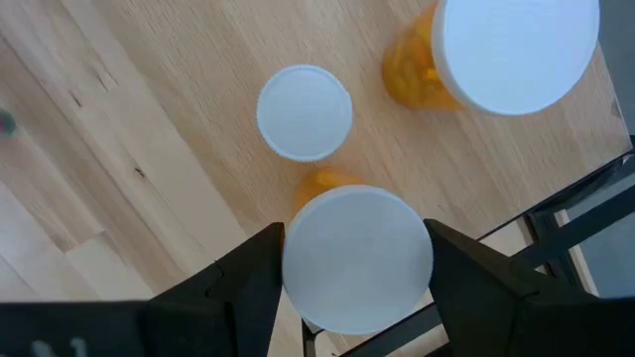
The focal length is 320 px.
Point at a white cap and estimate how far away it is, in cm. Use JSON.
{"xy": [305, 107], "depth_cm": 8.8}
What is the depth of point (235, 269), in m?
0.069
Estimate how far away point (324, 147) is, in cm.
8.9
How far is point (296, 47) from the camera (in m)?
0.138
